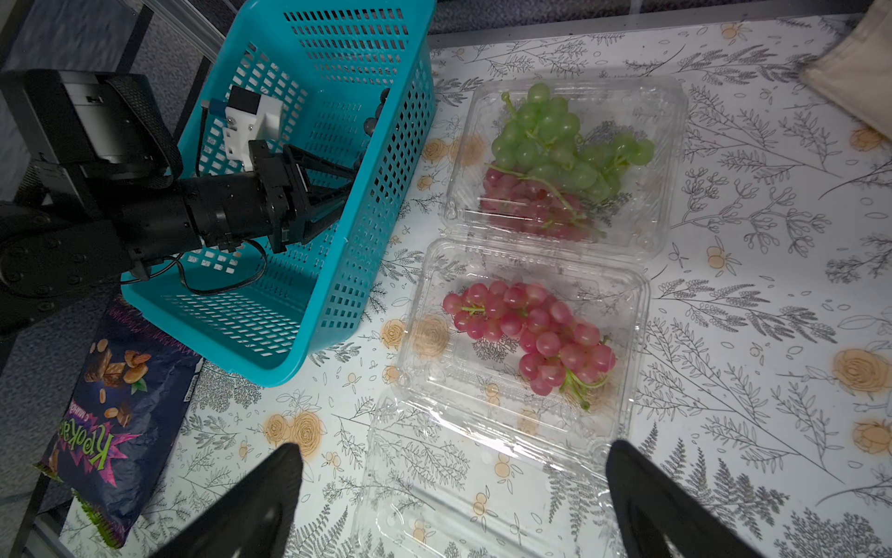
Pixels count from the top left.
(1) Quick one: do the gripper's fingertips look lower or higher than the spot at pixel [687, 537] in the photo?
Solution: higher
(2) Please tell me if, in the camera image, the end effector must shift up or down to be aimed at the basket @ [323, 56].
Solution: up
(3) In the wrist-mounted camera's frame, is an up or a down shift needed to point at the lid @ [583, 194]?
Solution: up
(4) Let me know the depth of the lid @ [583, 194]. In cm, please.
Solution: 25.8 centimeters
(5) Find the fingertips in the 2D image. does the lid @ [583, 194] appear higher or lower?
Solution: higher
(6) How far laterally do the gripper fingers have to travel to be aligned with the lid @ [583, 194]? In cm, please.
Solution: right by 10.8 centimeters
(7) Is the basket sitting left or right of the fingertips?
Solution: left
